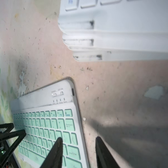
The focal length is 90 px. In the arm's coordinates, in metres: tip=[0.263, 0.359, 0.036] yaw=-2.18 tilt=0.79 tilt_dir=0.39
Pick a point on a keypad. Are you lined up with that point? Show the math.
Keypad: pixel (45, 123)
Going straight down, the gripper lands at: (89, 132)
Offset right in the image ~ -0.085 m
Offset up in the image ~ -0.014 m (as if seen from straight overhead; perspective puts the point's pixel above the landing spot)
Image right, in the arm's axes = (cos(yaw), sin(yaw)) = (cos(-2.18), sin(-2.18)) = (-0.572, -0.820)
Image up, in the arm's axes = (-sin(yaw), cos(yaw)) = (0.820, -0.572)
Move = offset right * image right + offset up * image up = -0.085 * (-0.572, -0.820) + (-0.014) * (0.820, -0.572) = (0.037, 0.078) m
Target = tip + move = (0.263, 0.359) + (0.037, 0.078) = (0.300, 0.437) m
Distance to move = sqrt(0.037**2 + 0.078**2) = 0.086 m
Lined up (within 0.02 m)? 0.086 >= 0.02, so no
